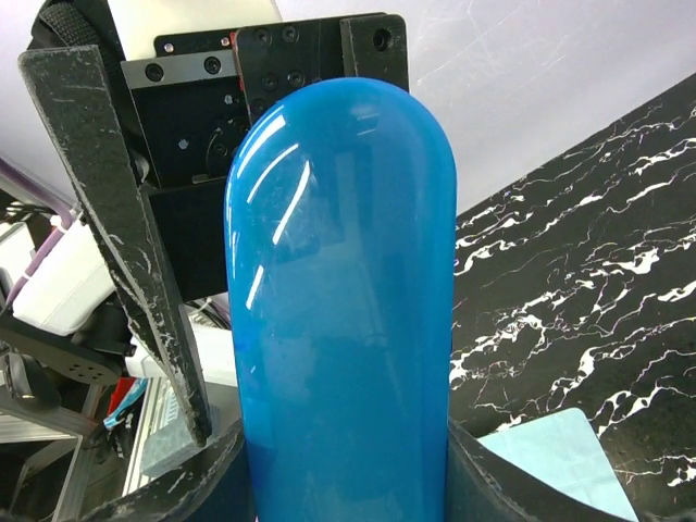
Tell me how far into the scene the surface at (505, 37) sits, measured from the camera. Its depth is about 0.429 m.
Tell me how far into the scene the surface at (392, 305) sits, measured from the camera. Its depth is about 0.101 m.
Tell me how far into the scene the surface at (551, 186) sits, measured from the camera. Its depth is about 0.462 m.
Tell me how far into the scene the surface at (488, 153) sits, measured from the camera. Its depth is about 0.510 m.
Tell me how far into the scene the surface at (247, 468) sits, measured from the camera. Its depth is about 0.104 m.
